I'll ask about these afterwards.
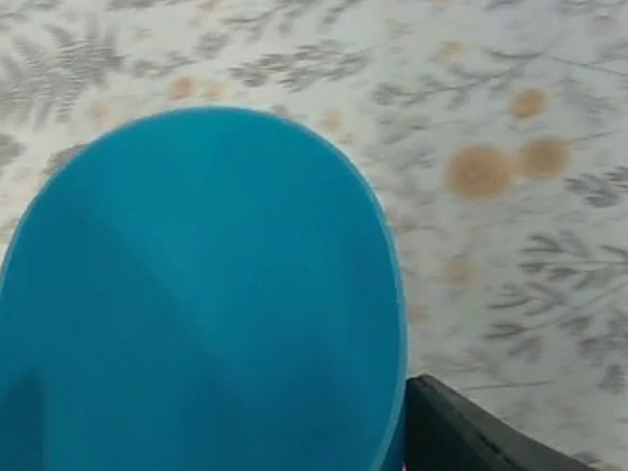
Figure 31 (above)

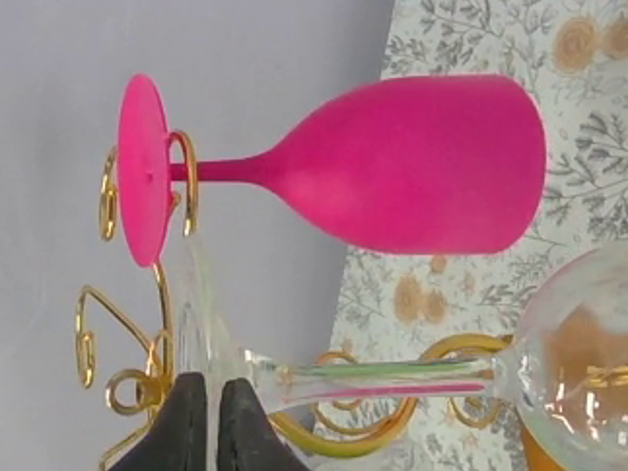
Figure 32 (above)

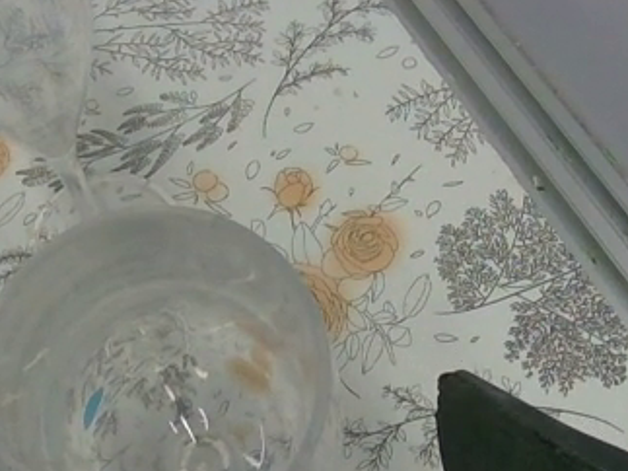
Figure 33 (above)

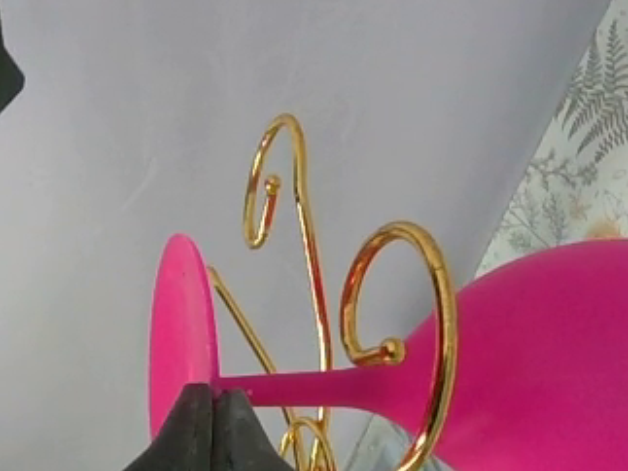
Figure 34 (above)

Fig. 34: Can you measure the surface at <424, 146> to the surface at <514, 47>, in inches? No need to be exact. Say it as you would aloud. Four inches
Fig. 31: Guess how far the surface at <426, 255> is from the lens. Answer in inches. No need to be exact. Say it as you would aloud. Twenty inches
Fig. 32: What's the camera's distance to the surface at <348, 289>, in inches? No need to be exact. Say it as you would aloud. Thirty-two inches
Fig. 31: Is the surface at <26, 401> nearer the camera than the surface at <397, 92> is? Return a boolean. True
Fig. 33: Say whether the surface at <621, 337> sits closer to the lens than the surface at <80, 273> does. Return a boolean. False
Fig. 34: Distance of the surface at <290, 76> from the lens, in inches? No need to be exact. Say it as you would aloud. Twenty-five inches
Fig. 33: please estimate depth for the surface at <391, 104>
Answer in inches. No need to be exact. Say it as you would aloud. Fourteen inches
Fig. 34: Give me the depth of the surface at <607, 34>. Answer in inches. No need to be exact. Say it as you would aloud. Twenty-four inches
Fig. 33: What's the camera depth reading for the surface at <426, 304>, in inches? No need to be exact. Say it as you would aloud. Twelve inches
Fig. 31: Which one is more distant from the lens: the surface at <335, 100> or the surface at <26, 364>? The surface at <335, 100>
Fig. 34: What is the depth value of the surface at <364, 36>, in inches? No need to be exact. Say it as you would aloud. Twenty-five inches
